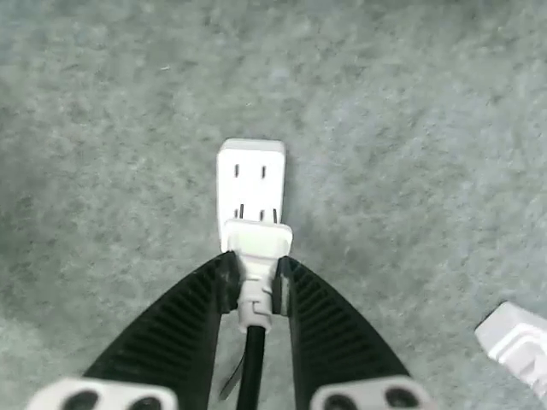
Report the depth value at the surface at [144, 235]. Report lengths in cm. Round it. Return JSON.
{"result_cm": 21}
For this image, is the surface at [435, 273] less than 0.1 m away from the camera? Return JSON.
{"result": false}
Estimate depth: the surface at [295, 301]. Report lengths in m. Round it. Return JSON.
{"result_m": 0.11}
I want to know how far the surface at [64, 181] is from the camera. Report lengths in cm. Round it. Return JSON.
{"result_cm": 19}
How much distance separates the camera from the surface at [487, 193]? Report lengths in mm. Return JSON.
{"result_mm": 200}
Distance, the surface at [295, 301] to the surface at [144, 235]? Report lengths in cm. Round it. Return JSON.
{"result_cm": 12}
